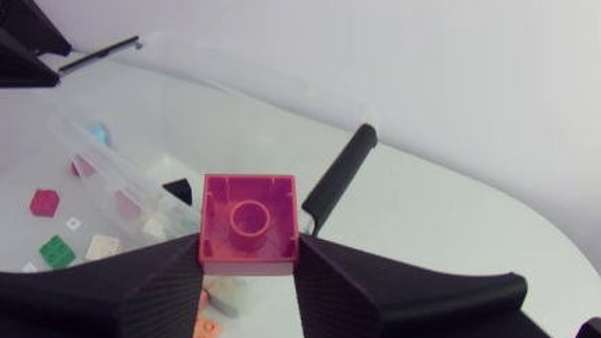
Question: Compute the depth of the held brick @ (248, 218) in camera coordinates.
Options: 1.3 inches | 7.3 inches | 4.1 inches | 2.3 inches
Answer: 4.1 inches

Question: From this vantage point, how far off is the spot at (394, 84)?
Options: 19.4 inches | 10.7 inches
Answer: 19.4 inches

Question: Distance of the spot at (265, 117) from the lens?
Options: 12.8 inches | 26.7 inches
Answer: 12.8 inches

